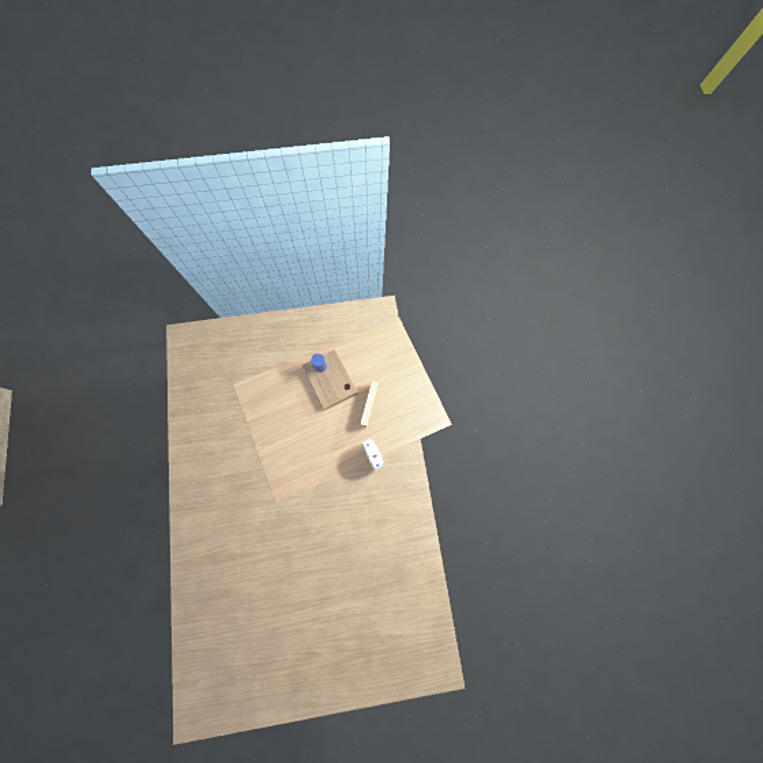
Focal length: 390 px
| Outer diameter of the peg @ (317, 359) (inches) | 1.5 |
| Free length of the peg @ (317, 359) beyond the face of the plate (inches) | 2.6 |
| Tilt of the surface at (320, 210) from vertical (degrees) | 0 |
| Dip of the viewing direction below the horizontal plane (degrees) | 75 |
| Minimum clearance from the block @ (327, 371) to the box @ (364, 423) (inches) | 1.4 |
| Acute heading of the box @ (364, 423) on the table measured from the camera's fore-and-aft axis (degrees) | 9 |
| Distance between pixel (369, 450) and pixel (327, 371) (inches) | 10.9 |
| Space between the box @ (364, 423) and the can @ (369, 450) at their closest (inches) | 1.5 |
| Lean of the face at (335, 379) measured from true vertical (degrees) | 89 |
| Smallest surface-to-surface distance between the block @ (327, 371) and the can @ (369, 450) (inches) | 5.5 |
